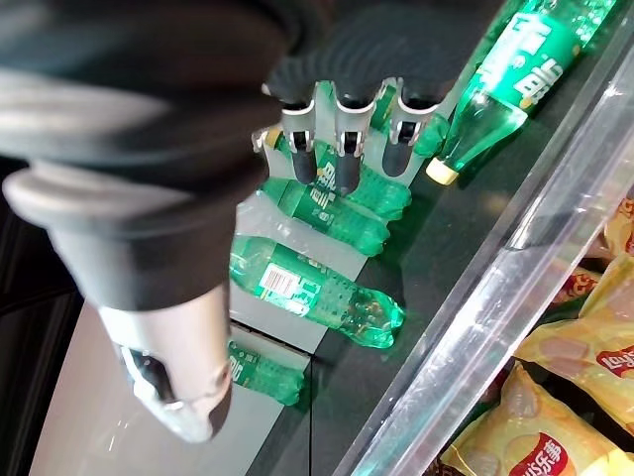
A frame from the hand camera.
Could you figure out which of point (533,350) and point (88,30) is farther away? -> point (533,350)
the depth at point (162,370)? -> 6.6 cm
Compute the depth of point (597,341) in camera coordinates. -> 35.1 cm
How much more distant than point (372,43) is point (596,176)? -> 10.2 cm
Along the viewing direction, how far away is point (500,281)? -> 19.7 cm
